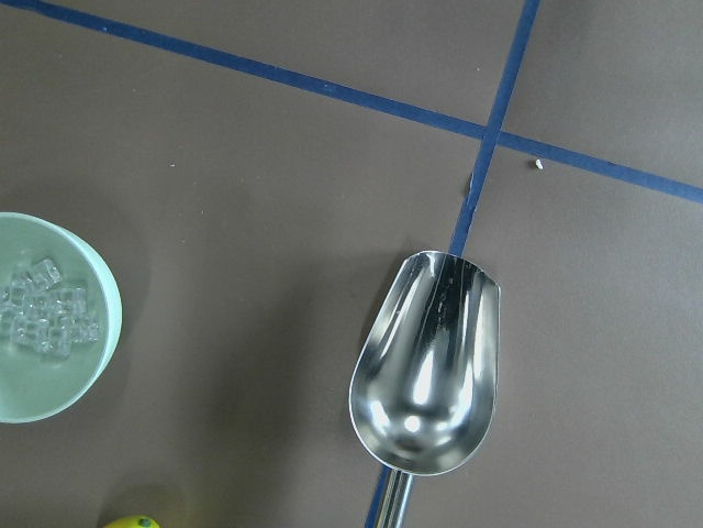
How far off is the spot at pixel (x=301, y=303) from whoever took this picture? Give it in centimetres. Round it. 37
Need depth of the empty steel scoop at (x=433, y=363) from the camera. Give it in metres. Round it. 0.36
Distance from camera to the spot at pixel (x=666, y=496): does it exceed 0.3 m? yep
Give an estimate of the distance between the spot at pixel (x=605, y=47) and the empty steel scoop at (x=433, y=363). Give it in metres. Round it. 0.25
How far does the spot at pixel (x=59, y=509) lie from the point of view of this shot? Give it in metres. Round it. 0.39
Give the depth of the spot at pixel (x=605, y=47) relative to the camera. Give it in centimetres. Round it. 36
